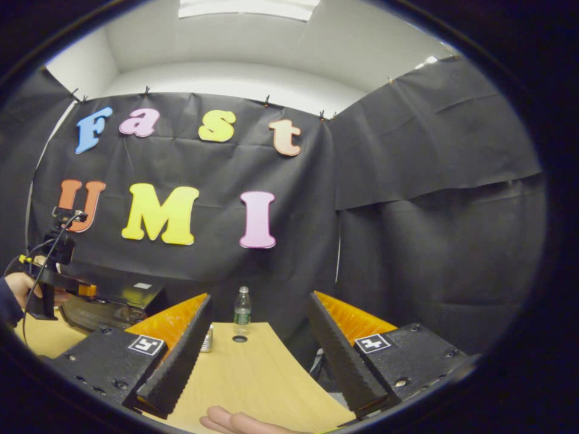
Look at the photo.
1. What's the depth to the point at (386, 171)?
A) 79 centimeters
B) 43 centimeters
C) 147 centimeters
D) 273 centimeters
A
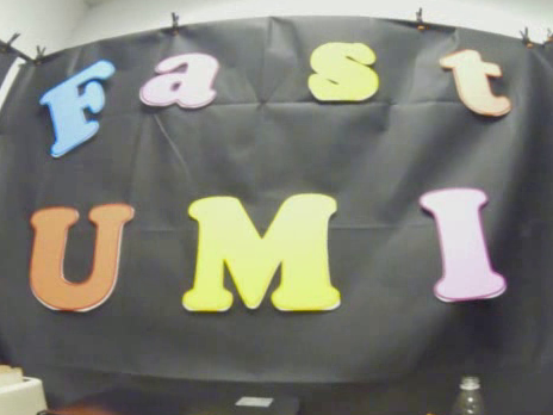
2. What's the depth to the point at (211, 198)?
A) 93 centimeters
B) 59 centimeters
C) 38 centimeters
A
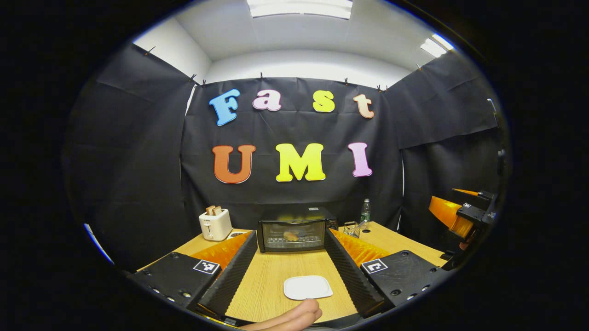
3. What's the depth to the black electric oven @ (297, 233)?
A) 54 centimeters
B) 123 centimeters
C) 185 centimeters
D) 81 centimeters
A
